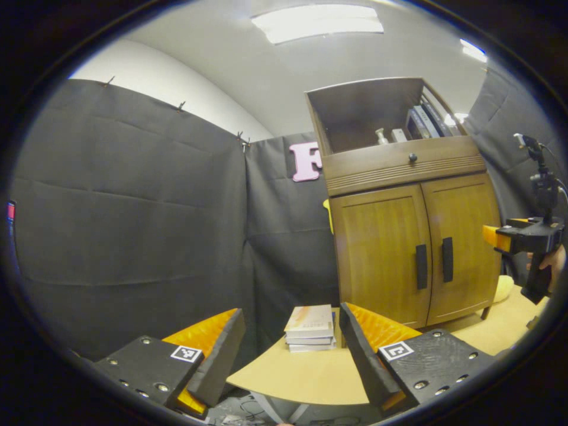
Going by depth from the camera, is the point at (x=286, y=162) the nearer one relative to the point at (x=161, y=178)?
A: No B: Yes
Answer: A: No
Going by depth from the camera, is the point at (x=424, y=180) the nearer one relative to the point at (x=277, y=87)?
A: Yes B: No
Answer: A: Yes
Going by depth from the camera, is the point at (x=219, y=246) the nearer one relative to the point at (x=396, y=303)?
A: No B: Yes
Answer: A: No
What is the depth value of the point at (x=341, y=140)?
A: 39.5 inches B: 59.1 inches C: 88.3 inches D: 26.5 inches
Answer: A: 39.5 inches
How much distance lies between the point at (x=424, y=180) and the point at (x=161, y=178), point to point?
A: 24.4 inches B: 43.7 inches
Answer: B: 43.7 inches
